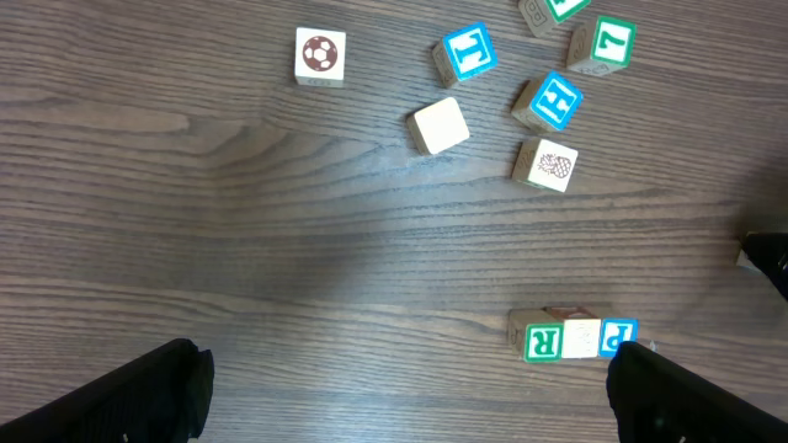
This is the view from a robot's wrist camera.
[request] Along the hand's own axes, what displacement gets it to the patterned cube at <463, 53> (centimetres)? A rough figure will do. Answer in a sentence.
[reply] The TCP reaches the patterned cube at <463, 53> after a tool-frame translation of 4 cm to the right, 6 cm up and 21 cm forward.
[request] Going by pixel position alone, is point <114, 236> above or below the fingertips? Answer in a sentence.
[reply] In the camera image, point <114, 236> is above the fingertips.
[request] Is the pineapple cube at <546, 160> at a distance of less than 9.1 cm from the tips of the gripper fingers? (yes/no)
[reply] No.
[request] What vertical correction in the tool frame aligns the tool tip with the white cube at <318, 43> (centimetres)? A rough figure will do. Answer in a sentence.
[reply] To bring the jaws onto the white cube at <318, 43> vertically in the wrist view, the gripper should travel 6 cm up.
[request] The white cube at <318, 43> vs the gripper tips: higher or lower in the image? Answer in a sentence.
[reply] In the image, the white cube at <318, 43> appears higher than the gripper tips.
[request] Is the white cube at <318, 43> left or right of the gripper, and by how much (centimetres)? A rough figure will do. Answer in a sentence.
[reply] In the left-right direction, the white cube at <318, 43> is displaced from the claw by 5 cm to the left.
